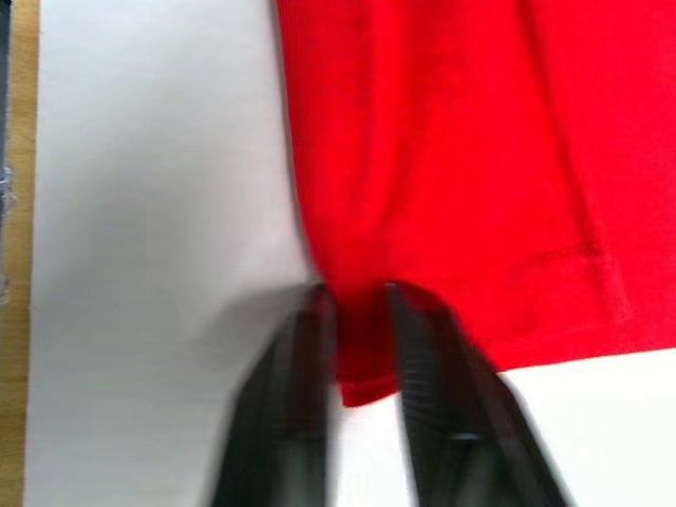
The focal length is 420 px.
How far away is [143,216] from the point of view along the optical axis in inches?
3.89

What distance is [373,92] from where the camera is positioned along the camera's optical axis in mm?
104

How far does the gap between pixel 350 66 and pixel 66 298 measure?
0.288ft

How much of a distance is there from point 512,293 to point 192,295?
0.080m

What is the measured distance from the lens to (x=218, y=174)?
0.104 metres

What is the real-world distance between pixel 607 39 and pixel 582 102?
0.023 m

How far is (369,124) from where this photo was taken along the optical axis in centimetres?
10.4

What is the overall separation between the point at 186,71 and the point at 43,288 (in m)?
0.063

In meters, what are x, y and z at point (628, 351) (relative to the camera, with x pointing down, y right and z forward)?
(0.028, 0.080, 0.113)

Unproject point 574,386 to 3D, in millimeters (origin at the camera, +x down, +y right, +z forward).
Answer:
(38, 66, 116)

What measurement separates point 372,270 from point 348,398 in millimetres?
30

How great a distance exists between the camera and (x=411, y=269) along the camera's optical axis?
0.336 feet

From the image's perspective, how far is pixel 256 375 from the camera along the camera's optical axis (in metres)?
0.071

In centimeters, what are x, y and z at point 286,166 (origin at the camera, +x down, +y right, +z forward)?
(-2.2, -1.4, 10.9)

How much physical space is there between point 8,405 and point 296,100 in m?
0.097

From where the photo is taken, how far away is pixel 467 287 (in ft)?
0.345

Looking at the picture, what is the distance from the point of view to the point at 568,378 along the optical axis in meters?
0.115

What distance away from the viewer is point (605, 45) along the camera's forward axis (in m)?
0.122
